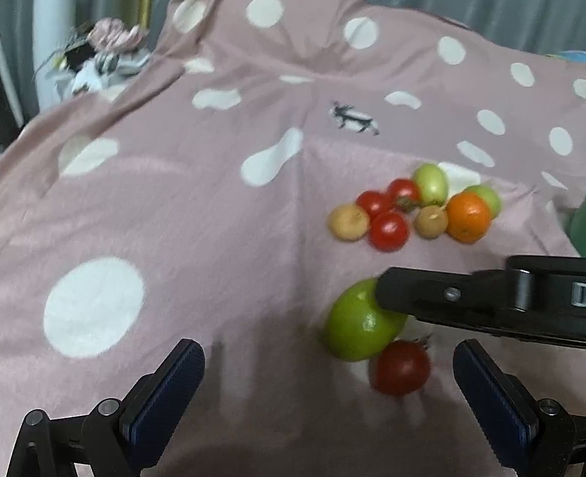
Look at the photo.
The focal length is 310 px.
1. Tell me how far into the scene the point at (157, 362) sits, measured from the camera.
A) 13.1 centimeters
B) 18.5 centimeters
A
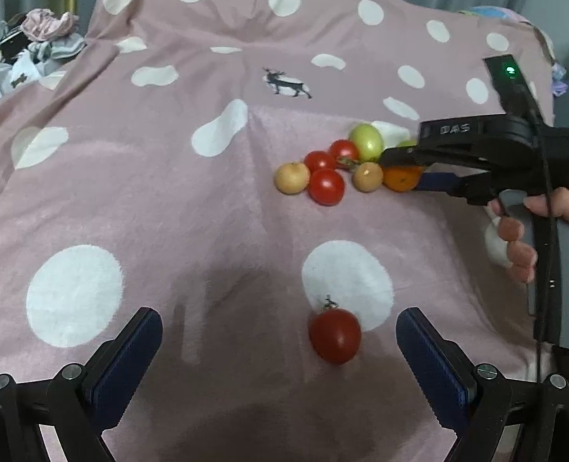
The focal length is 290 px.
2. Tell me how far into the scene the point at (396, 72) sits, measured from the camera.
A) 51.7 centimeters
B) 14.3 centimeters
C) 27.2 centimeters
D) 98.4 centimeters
A
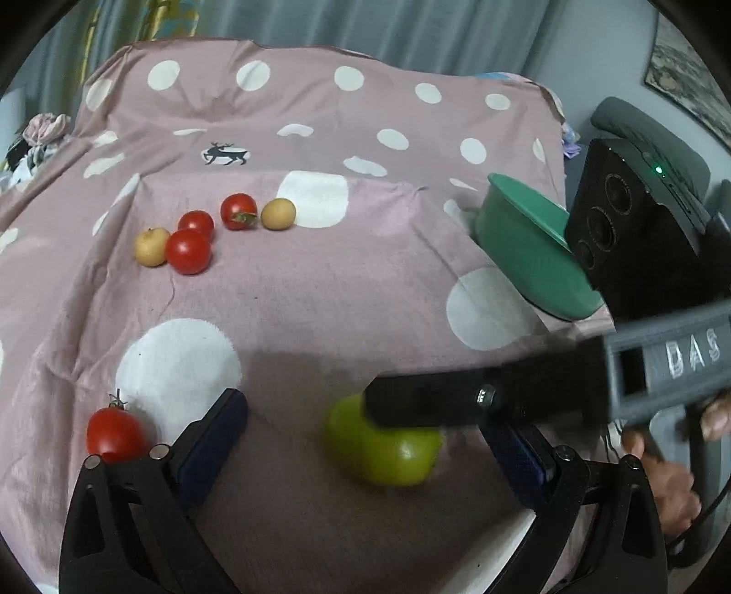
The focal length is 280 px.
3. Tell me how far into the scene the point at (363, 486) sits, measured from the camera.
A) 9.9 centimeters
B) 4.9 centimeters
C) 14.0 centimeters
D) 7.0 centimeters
A
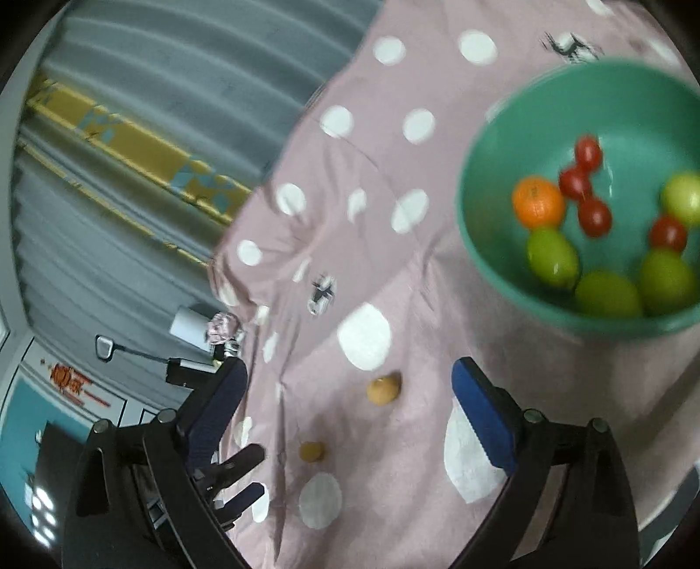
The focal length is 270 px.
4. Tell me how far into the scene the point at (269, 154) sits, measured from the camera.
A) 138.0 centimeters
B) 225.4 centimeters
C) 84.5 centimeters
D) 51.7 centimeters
C
